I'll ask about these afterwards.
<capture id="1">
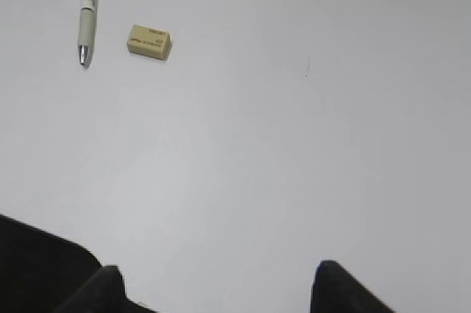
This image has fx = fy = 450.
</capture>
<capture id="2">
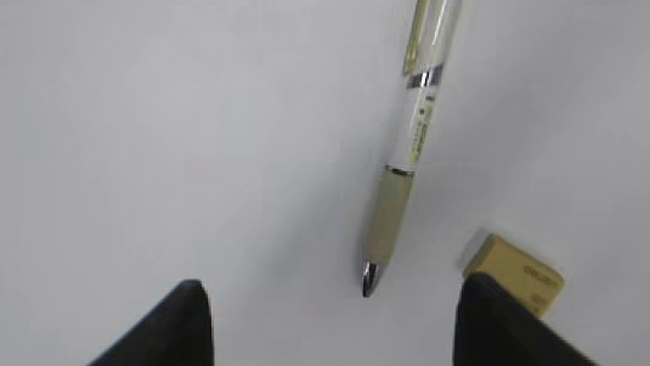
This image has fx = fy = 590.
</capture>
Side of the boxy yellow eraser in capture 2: right.
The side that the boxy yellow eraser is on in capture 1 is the left.
